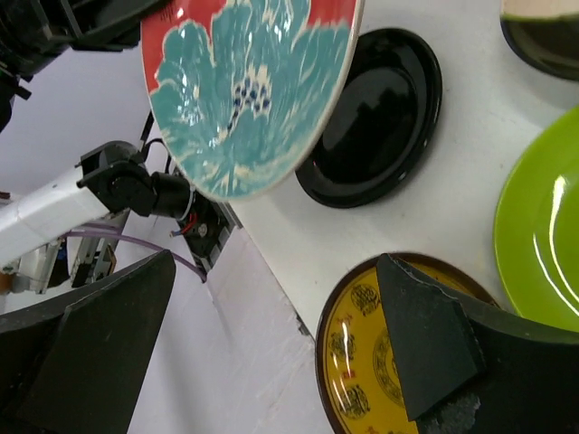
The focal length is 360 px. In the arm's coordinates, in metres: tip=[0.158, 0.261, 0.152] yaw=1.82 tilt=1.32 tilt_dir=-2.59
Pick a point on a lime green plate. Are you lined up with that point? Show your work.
Lime green plate: at (537, 212)
Where the gripper would land, going straight down: (434, 287)
Offset right in the image ≈ 0.069 m
Offset up in the image ≈ 0.034 m
Image right, in the arm's axes = (cos(yaw), sin(yaw)) = (cos(1.82), sin(1.82)) = (-0.247, 0.969)
Image up, in the arm's axes = (-sin(yaw), cos(yaw)) = (-0.969, -0.247)
Move = offset right × image right + offset up × image up = 0.069 × (-0.247, 0.969) + 0.034 × (-0.969, -0.247) = (-0.050, 0.058) m
Target = tip + move = (0.158, 0.261) + (-0.050, 0.058) = (0.108, 0.319) m
Distance to move = √((-0.050)² + 0.058²) = 0.077 m
Lined up (within 0.02 m)? 0.077 ≥ 0.02, so no
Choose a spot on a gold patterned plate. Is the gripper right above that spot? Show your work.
Gold patterned plate: at (358, 384)
Where the gripper would land, going straight down: (434, 287)
Offset right in the image ≈ -0.066 m
Offset up in the image ≈ -0.067 m
Image right, in the arm's axes = (cos(yaw), sin(yaw)) = (cos(1.82), sin(1.82)) = (-0.247, 0.969)
Image up, in the arm's axes = (-sin(yaw), cos(yaw)) = (-0.969, -0.247)
Move = offset right × image right + offset up × image up = -0.066 × (-0.247, 0.969) + (-0.067) × (-0.969, -0.247) = (0.081, -0.047) m
Target = tip + move = (0.158, 0.261) + (0.081, -0.047) = (0.239, 0.214) m
Distance to move = √(0.081² + (-0.047)²) = 0.094 m
Lined up (within 0.02 m)? 0.094 ≥ 0.02, so no
